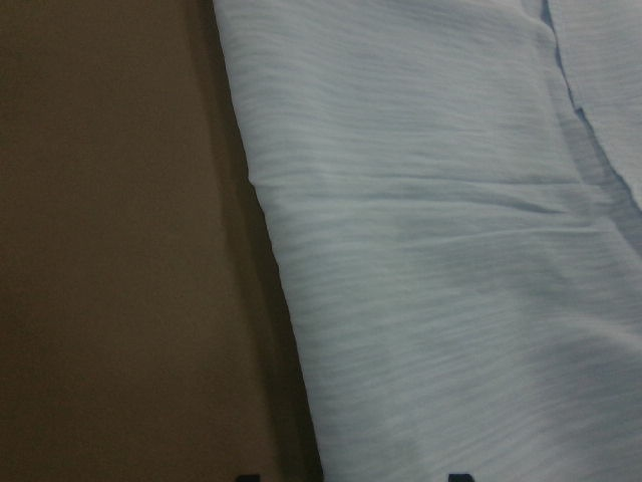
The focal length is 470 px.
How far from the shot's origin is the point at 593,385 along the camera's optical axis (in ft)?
0.667

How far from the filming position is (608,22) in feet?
0.939

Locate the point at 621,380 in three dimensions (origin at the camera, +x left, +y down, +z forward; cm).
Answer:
(-13.4, 6.1, 20.8)

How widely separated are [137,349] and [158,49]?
111mm

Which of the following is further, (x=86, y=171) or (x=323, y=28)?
(x=323, y=28)

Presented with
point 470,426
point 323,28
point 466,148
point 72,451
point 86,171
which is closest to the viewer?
point 72,451

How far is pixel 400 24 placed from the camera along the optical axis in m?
0.225

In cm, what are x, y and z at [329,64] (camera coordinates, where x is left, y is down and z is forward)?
(-0.3, -7.5, 19.6)

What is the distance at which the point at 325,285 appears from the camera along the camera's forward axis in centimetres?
16.2

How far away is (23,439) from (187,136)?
0.355ft

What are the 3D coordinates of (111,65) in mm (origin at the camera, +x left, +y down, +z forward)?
(75, -64, 168)

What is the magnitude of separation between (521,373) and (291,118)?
138mm

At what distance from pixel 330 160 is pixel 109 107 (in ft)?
0.267

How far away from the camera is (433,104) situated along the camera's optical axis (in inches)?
8.68

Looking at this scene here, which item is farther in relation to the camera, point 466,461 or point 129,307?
point 466,461

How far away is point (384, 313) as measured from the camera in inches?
6.68

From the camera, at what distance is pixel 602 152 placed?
261 mm

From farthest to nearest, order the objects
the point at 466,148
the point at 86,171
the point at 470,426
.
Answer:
the point at 466,148
the point at 470,426
the point at 86,171

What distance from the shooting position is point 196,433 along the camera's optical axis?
14.5 cm

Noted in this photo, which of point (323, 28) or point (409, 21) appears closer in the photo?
point (323, 28)

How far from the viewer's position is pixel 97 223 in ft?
0.493

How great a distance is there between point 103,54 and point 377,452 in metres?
0.168

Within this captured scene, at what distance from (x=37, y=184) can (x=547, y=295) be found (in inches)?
8.19
